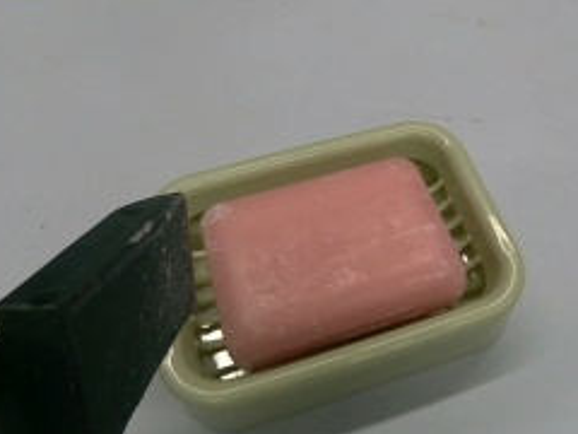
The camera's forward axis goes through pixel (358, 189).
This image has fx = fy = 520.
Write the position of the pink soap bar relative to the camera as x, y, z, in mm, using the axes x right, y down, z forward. (-9, 19, 162)
